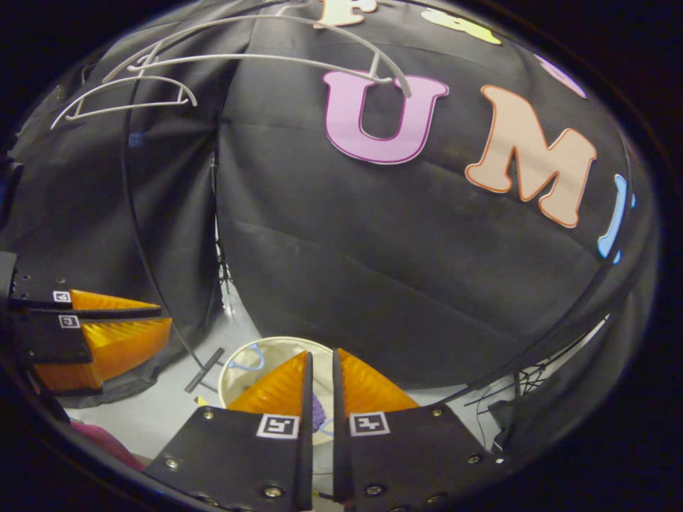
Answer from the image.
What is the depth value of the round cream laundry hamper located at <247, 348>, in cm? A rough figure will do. approximately 56 centimeters
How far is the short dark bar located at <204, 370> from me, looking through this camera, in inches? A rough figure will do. approximately 31 inches
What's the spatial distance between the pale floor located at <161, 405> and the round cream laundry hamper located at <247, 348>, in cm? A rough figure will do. approximately 73 centimeters
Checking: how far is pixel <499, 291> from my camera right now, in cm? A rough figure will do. approximately 51 centimeters
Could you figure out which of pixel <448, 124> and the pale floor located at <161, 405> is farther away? the pale floor located at <161, 405>
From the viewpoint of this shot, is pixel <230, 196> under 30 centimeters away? nope
